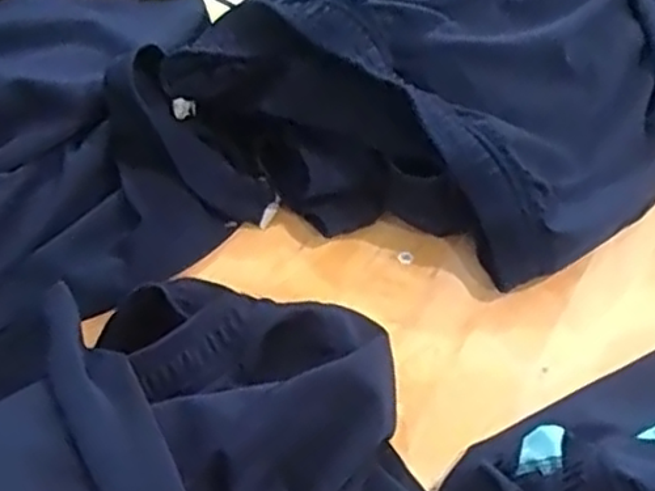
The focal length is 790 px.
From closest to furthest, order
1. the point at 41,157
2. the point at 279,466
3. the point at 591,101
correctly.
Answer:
the point at 279,466 → the point at 41,157 → the point at 591,101

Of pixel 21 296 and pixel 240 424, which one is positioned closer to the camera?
pixel 240 424

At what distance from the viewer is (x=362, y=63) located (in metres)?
0.567

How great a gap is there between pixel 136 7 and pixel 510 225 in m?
0.414

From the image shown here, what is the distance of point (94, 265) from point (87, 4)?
0.272 m

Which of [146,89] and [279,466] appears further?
[146,89]

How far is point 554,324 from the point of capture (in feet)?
1.980

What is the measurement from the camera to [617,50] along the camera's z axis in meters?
0.720

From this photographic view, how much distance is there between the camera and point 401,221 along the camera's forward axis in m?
0.647

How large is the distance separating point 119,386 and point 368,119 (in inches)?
10.24

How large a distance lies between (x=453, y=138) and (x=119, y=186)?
26.0cm

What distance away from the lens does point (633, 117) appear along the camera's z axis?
70.2 cm

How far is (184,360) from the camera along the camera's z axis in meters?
0.494

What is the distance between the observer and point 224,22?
0.619 m

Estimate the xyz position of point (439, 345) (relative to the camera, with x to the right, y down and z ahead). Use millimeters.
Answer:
(83, 74, 589)

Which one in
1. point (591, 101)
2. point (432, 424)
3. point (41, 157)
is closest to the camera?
point (432, 424)

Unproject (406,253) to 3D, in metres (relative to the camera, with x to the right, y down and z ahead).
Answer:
(0.064, 0.006, 0.632)

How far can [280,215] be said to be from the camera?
2.103 ft

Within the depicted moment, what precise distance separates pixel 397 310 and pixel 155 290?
7.28 inches

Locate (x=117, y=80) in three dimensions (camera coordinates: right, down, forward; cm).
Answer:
(-16.4, -12.9, 61.1)

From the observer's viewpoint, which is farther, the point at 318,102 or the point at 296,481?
the point at 318,102

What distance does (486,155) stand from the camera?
58.7cm
